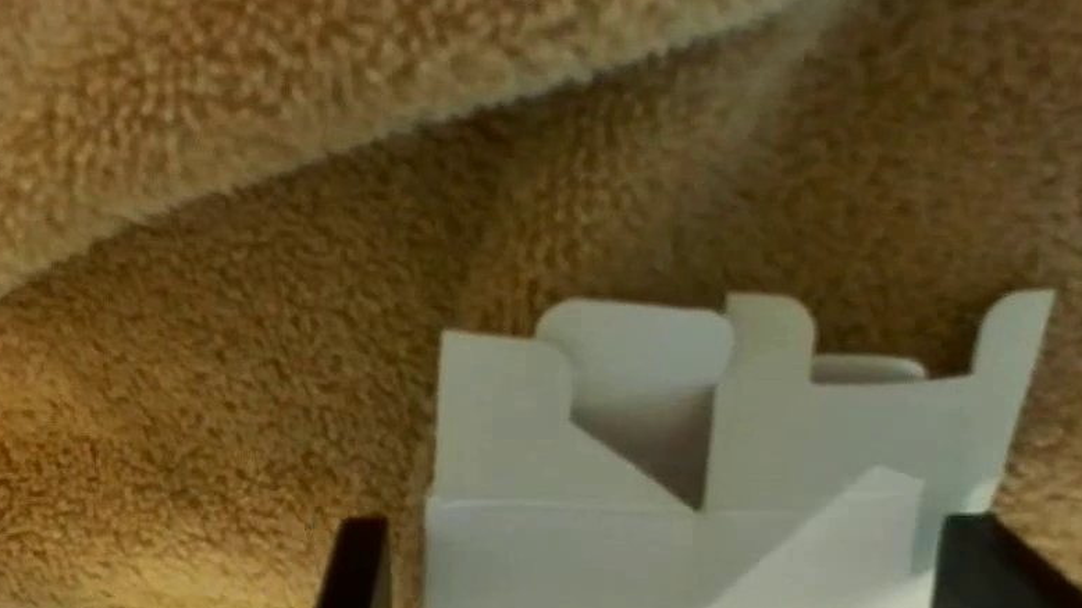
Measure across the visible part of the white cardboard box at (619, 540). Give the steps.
Physical size ≈ 7.9 cm
Edge pixels: (424, 543), (940, 536)
Size in pixels = sqrt((940 - 424)^2 + (543 - 536)^2) = 516 px
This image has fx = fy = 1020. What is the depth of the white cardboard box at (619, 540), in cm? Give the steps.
Distance = focal length * physical size / size in pixels = 1020 * 7.9 / 516 = 15.6 cm
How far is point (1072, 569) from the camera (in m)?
0.176
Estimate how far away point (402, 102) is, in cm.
11.8
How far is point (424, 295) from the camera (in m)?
0.164
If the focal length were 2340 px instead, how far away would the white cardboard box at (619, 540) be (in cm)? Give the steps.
Distance = focal length * physical size / size in pixels = 2340 * 7.9 / 516 = 35.8 cm
